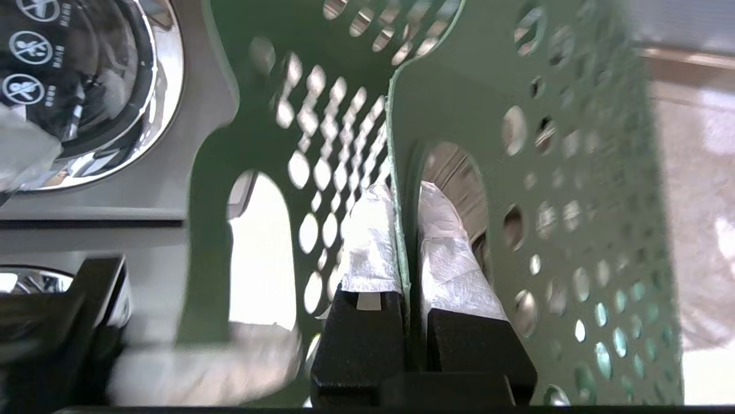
(1) How far from the camera would you say the chrome-rimmed washer door at (86, 98) is?
(A) 76 centimetres
(B) 43 centimetres
(C) 14 centimetres
(D) 24 centimetres
Solution: (A) 76 centimetres
(2) Between the point at (172, 222) and the chrome-rimmed washer door at (86, 98), how far is it?
(A) 38 centimetres
(B) 24 centimetres
(C) 15 centimetres
(D) 9 centimetres
Solution: (A) 38 centimetres
(3) Estimate the distance from the camera to the point at (162, 171).
(A) 44 centimetres
(B) 94 centimetres
(C) 20 centimetres
Solution: (B) 94 centimetres
(4) What's the distance to the point at (172, 222) from the camera position?
(A) 456 centimetres
(B) 103 centimetres
(C) 277 centimetres
(D) 169 centimetres
Solution: (B) 103 centimetres
(5) ok so the point at (687, 325) and the point at (83, 117), which one is further away from the camera in this shot
(A) the point at (687, 325)
(B) the point at (83, 117)
Solution: (B) the point at (83, 117)
